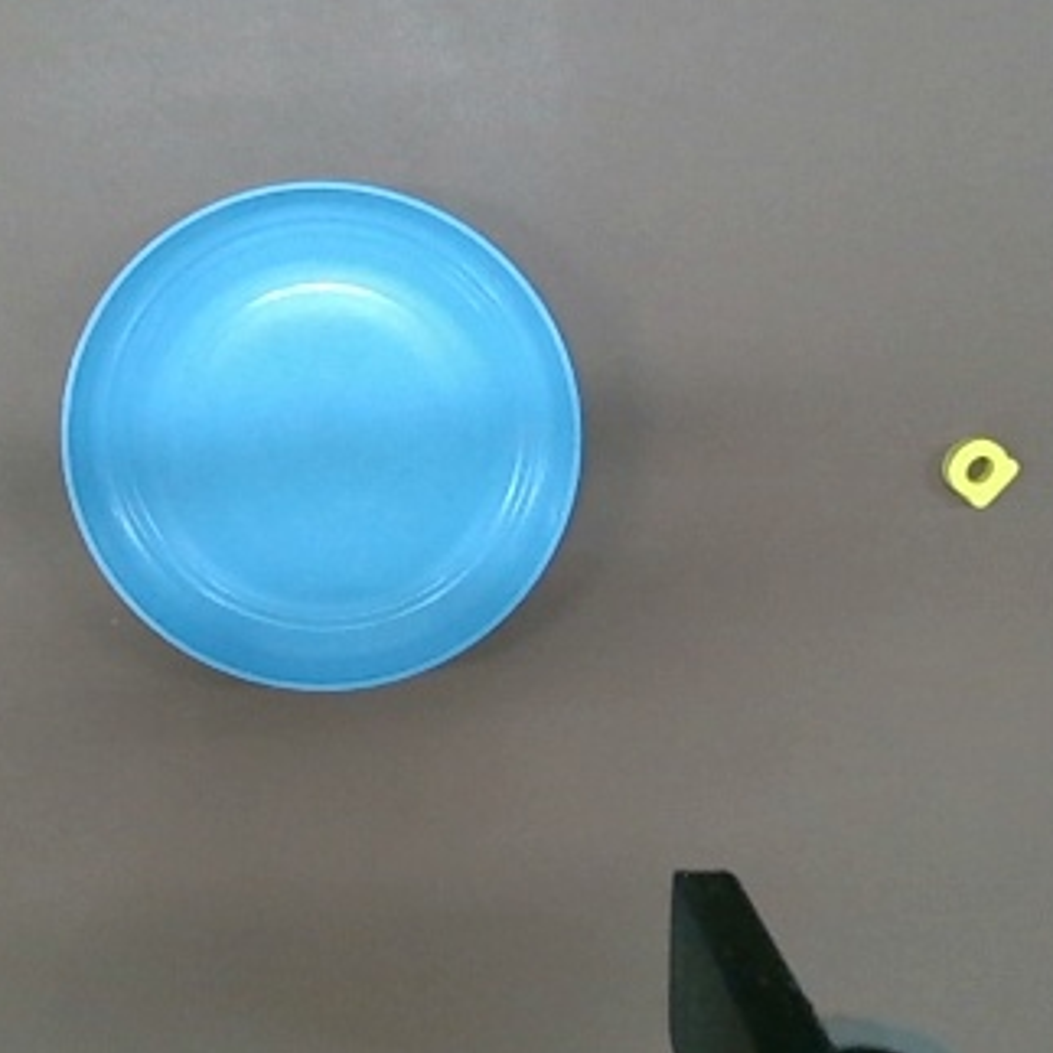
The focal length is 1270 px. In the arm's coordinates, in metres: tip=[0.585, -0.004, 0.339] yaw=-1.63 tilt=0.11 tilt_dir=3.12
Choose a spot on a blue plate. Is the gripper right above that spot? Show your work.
Blue plate: pixel (324, 415)
Where the gripper would land: (351, 409)
Gap right in the image: about -0.010 m
Gap up in the image: about -0.002 m
Image right, in the arm's axes = (cos(yaw), sin(yaw)) = (cos(-1.63), sin(-1.63)) = (-0.059, -0.998)
Image up, in the arm's axes = (-sin(yaw), cos(yaw)) = (0.998, -0.059)
Move = gap right * image right + gap up * image up = -0.010 * (-0.059, -0.998) + (-0.002) * (0.998, -0.059) = (-0.001, 0.010) m
New position = tip + move = (0.585, -0.004) + (-0.001, 0.010) = (0.584, 0.006) m
Distance to move = sqrt((-0.001)^2 + 0.010^2) = 0.010 m
Lined up (within 0.02 m)? 0.010 < 0.02, so yes
